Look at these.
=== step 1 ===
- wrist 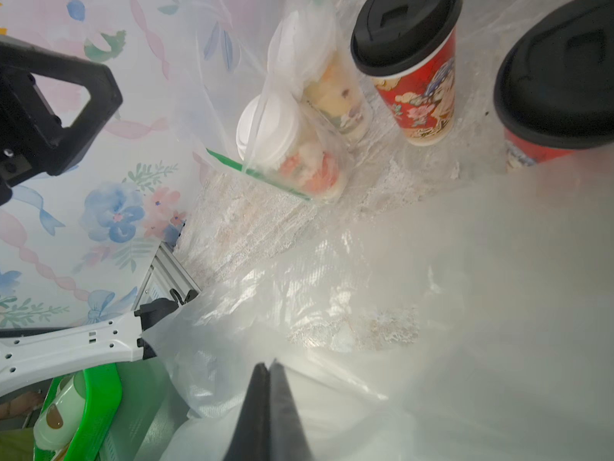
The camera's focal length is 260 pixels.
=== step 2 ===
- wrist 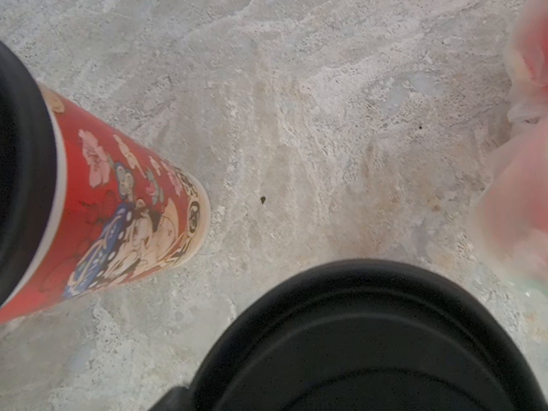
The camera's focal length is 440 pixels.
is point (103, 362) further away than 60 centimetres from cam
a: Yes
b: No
b
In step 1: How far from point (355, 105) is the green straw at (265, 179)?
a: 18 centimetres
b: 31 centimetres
a
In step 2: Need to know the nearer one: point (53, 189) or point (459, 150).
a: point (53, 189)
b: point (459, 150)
a
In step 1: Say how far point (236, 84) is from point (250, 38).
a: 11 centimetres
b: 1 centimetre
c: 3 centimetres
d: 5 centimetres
d
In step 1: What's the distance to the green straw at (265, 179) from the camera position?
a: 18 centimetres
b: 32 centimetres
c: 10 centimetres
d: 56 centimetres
b
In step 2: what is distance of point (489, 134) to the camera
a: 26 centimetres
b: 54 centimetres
a
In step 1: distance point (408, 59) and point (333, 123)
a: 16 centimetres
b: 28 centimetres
a
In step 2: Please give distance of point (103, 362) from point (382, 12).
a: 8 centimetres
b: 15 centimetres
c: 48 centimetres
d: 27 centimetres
d
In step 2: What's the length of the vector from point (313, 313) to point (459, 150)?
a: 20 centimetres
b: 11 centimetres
a
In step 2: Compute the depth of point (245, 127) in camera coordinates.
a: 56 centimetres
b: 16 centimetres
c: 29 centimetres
c
